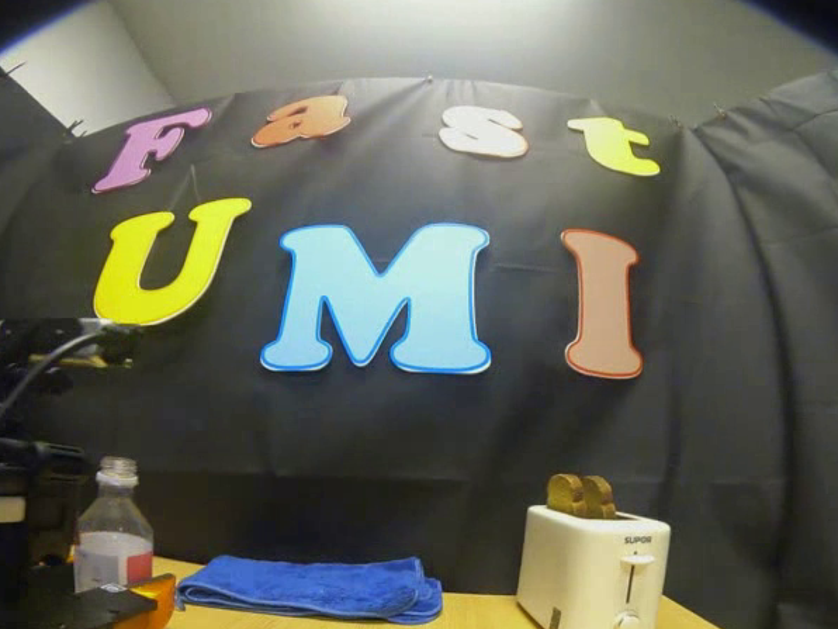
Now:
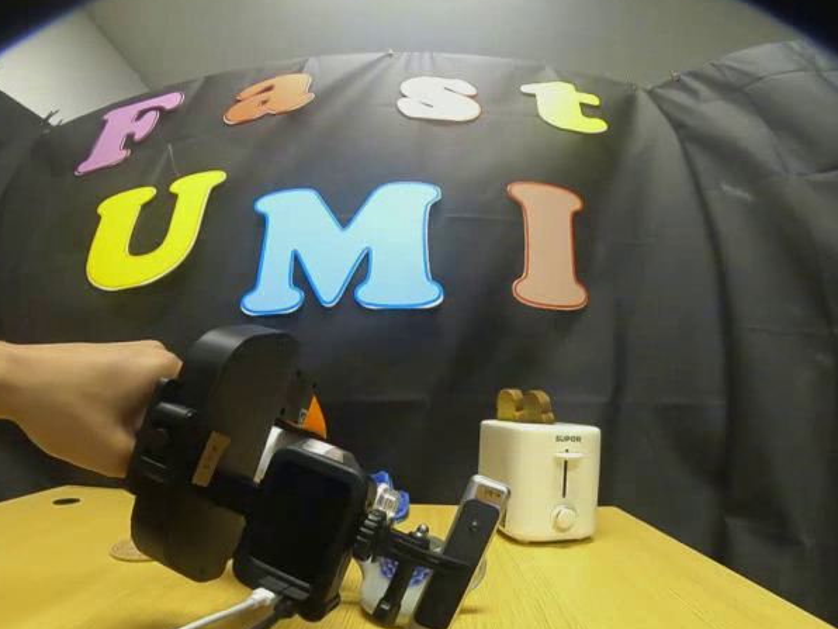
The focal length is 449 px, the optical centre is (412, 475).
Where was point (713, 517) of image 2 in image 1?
[764, 603]
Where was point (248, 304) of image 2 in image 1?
[268, 357]
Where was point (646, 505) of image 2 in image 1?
[697, 595]
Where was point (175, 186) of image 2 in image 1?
[195, 213]
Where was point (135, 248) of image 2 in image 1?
[148, 280]
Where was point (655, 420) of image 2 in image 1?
[709, 501]
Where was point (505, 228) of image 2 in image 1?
[556, 282]
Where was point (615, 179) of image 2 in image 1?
[668, 228]
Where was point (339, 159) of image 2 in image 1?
[376, 194]
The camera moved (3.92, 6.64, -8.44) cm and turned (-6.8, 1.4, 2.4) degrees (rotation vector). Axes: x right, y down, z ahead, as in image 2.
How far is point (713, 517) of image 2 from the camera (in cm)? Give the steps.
Match in image 1: (764, 603)
Lens distortion: too large to triangulate
Depth ≈ 66.9 cm
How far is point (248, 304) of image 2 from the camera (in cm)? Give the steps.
Match in image 1: (268, 357)
Lens distortion: too large to triangulate
Depth ≈ 70.0 cm
